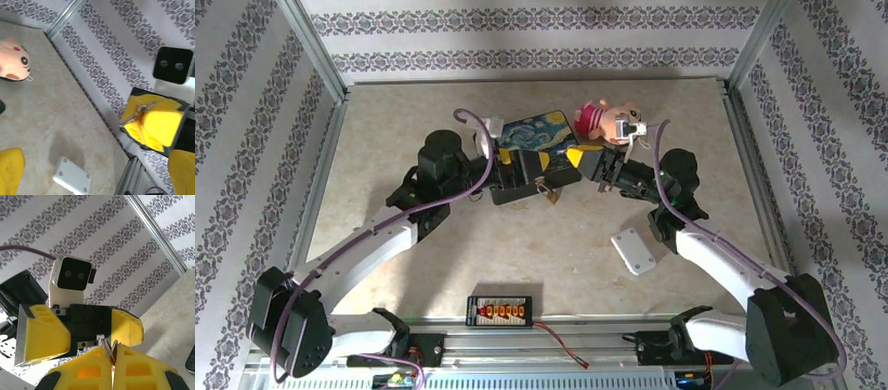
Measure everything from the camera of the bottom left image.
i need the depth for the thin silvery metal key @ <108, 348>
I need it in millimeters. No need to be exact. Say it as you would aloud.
Eighty-three millimetres
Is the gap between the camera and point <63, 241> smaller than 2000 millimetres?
Yes
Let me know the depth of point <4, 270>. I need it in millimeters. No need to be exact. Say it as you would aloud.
Six hundred ninety-four millimetres
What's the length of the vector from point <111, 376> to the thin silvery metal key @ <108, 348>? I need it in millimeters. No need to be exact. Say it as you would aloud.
Twenty-two millimetres
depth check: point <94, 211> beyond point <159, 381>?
Yes
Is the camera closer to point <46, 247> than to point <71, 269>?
No
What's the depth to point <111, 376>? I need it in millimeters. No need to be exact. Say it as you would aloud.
Sixty-two millimetres
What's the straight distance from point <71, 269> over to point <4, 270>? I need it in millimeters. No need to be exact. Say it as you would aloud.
Six hundred seven millimetres
